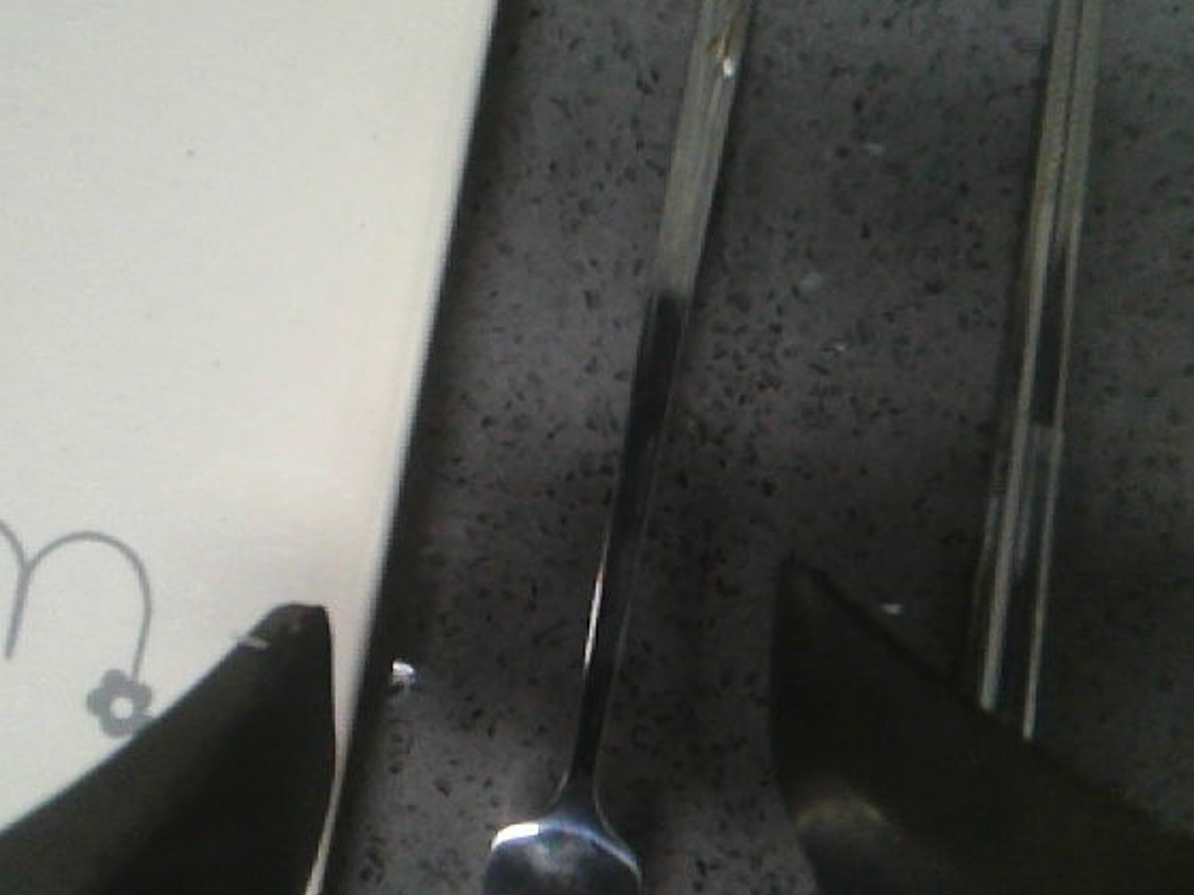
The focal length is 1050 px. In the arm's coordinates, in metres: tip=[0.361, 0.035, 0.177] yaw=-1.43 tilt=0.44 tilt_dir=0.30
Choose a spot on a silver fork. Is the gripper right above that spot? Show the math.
Silver fork: pixel (560, 870)
Where the gripper would land: (589, 604)
Gap right in the picture ≈ -0.006 m
Gap up in the picture ≈ -0.044 m
Picture right, in the arm's axes = (cos(yaw), sin(yaw)) = (cos(-1.43), sin(-1.43)) = (0.140, -0.990)
Picture up, in the arm's axes = (-sin(yaw), cos(yaw)) = (0.990, 0.140)
Move = gap right * picture right + gap up * picture up = -0.006 * (0.140, -0.990) + (-0.044) * (0.990, 0.140) = (-0.044, 0.000) m
Goal = tip + move = (0.361, 0.035) + (-0.044, 0.000) = (0.317, 0.035) m
Length of the move = sqrt((-0.044)^2 + 0.000^2) = 0.044 m
Lined up (within 0.02 m)? 0.044 >= 0.02, so no
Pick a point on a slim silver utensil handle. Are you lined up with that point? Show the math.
Slim silver utensil handle: pixel (723, 22)
Where the gripper would land: (589, 604)
Gap right in the picture ≈ 0.025 m
Gap up in the picture ≈ 0.096 m
Picture right, in the arm's axes = (cos(yaw), sin(yaw)) = (cos(-1.43), sin(-1.43)) = (0.140, -0.990)
Picture up, in the arm's axes = (-sin(yaw), cos(yaw)) = (0.990, 0.140)
Move = gap right * picture right + gap up * picture up = 0.025 * (0.140, -0.990) + 0.096 * (0.990, 0.140) = (0.099, -0.011) m
Goal = tip + move = (0.361, 0.035) + (0.099, -0.011) = (0.460, 0.024) m
Length of the move = sqrt(0.099^2 + (-0.011)^2) = 0.100 m
Lined up (within 0.02 m)? 0.100 >= 0.02, so no
